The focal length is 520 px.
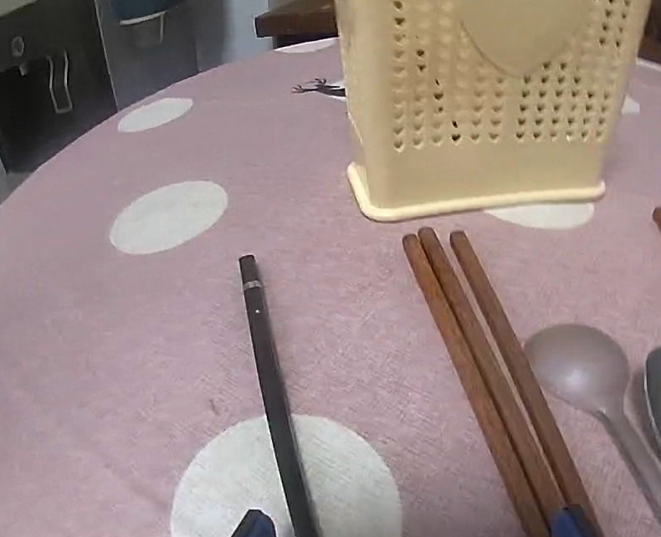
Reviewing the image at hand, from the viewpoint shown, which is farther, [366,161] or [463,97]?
[366,161]

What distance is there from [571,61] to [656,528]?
0.189 meters

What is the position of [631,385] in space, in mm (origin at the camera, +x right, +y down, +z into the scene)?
(103, 37, 151)

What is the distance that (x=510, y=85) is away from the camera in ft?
0.666

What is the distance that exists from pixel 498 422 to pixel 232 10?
35.65 inches

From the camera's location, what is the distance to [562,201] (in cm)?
24.4

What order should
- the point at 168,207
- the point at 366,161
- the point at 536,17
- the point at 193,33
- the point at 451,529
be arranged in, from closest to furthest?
the point at 451,529 < the point at 536,17 < the point at 366,161 < the point at 168,207 < the point at 193,33

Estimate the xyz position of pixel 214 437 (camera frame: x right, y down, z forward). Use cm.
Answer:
(-3.9, 5.3, 15.7)

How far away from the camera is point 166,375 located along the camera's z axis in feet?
0.596

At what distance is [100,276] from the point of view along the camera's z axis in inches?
9.42

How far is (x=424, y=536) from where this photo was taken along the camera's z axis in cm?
12.2

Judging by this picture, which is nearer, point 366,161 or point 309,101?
point 366,161

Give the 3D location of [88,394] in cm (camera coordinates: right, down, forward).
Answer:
(-9.6, 4.3, 18.0)

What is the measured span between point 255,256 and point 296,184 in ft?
0.213

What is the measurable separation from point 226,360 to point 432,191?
12.2cm

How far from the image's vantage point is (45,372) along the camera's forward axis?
193mm

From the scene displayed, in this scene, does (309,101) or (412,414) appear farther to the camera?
(309,101)

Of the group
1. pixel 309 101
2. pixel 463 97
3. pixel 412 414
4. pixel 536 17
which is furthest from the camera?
pixel 309 101

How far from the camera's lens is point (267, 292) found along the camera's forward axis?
0.688 feet

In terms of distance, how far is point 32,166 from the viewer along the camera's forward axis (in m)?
0.845

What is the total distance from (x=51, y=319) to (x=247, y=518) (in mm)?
165

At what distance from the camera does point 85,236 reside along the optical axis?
27.5cm

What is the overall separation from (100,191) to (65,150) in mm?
128
